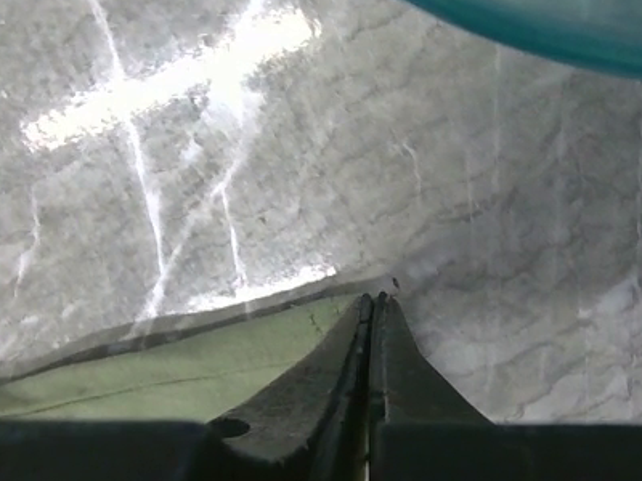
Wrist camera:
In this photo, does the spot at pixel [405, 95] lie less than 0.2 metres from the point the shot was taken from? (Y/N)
Y
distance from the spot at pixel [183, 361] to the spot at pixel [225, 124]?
0.065 metres
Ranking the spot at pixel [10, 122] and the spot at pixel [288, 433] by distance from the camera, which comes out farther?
The spot at pixel [10, 122]
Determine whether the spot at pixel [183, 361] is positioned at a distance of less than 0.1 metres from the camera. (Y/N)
N
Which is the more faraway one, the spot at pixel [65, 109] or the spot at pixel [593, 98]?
The spot at pixel [65, 109]
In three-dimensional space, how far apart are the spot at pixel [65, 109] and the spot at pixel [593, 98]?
0.124 metres
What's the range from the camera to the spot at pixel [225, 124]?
0.152 metres
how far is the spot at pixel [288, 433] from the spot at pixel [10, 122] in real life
0.125 metres
